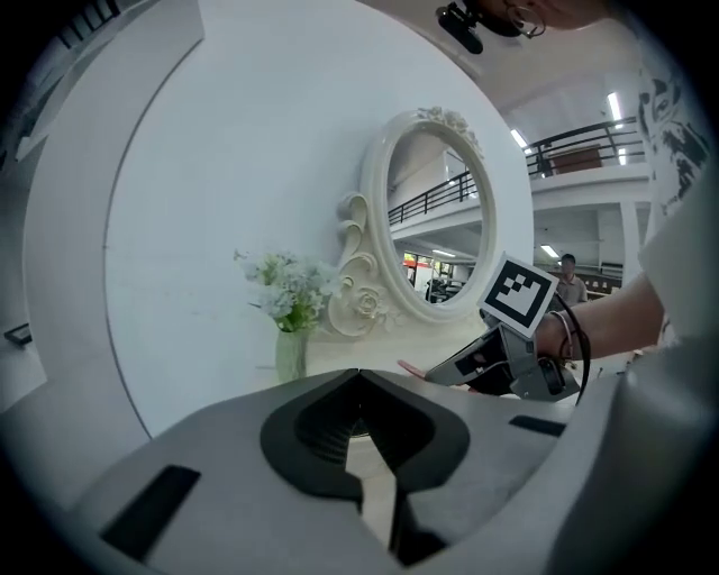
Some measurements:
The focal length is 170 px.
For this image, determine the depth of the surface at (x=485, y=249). 53.1 cm
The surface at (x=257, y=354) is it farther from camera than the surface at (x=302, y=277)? Yes
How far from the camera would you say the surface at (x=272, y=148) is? 29.6 cm
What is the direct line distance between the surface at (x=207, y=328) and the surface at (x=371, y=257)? 41.3 cm
